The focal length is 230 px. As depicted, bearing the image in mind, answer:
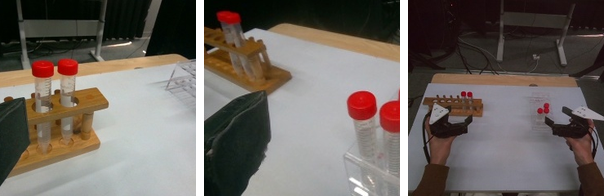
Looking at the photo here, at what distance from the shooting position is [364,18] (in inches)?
58.79

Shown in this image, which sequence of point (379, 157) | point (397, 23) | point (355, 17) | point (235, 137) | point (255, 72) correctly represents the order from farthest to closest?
point (397, 23)
point (355, 17)
point (255, 72)
point (379, 157)
point (235, 137)

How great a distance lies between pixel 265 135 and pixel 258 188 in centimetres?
20.6

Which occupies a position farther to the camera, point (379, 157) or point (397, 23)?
point (397, 23)

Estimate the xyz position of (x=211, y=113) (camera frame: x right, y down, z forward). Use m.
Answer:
(-0.142, 0.025, 0.405)

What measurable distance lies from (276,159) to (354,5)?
4.641 feet

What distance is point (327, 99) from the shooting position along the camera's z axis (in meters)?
0.361

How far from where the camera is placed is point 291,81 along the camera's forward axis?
42.5 cm

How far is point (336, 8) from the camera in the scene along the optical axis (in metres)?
1.536

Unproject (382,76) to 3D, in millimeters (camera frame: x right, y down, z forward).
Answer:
(141, -38, 375)

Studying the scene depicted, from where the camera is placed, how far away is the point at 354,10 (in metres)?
1.489

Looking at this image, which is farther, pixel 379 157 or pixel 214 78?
pixel 214 78

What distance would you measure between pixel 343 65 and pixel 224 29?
0.211 metres

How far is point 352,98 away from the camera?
0.156 metres

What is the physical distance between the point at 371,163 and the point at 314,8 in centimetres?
161.7

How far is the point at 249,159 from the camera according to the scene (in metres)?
0.080

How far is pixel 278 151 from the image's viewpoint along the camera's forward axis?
30.6 centimetres

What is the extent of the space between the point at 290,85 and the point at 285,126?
0.331 ft

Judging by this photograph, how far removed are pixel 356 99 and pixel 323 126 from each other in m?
0.169

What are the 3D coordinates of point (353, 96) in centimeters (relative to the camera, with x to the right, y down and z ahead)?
(3.7, -0.1, 15.7)

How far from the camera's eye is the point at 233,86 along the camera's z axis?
45.7cm

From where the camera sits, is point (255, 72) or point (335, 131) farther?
point (255, 72)

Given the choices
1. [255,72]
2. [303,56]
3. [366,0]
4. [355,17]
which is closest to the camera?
[255,72]
